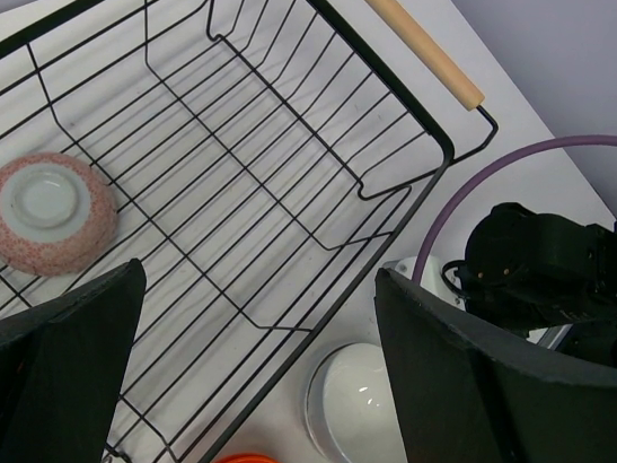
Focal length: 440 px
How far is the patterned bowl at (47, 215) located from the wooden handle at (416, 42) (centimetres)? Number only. 34.7
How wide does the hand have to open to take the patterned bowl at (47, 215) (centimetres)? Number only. 11.0
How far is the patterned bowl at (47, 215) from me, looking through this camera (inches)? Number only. 14.2
